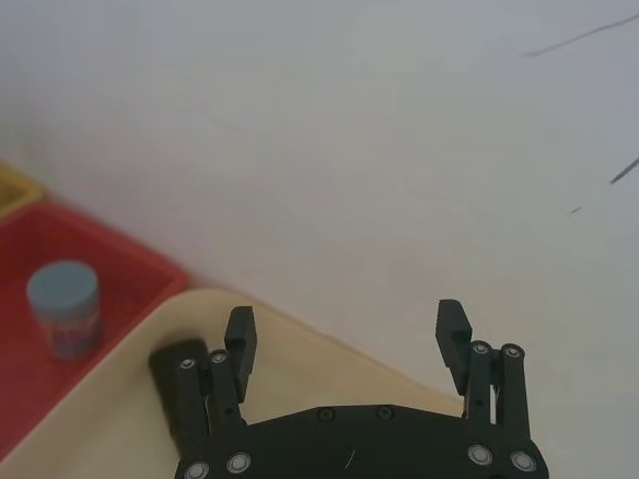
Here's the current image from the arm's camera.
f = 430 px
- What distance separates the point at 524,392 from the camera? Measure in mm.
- 137 millimeters
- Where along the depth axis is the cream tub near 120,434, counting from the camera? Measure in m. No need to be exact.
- 0.35 meters
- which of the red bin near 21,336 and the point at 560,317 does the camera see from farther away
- the red bin near 21,336
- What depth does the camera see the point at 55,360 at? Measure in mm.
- 377 millimeters
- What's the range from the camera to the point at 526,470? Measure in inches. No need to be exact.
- 4 inches
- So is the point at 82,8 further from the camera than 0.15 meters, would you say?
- yes
